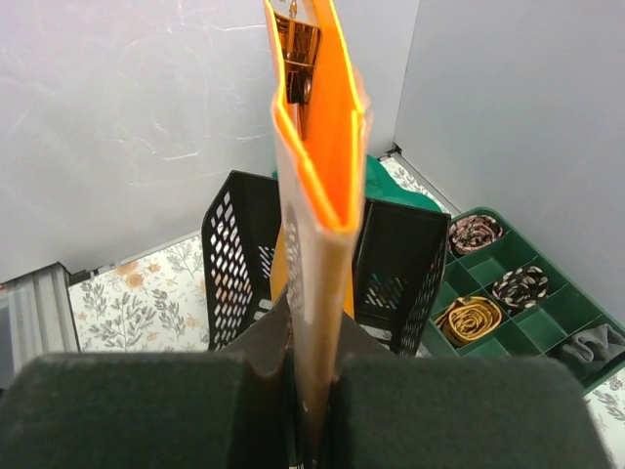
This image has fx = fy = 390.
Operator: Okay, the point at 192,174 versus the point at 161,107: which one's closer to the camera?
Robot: the point at 161,107
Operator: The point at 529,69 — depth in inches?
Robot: approximately 21.4 inches
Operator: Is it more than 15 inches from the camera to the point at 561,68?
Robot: yep
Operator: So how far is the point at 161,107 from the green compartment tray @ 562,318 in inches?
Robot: approximately 27.7 inches
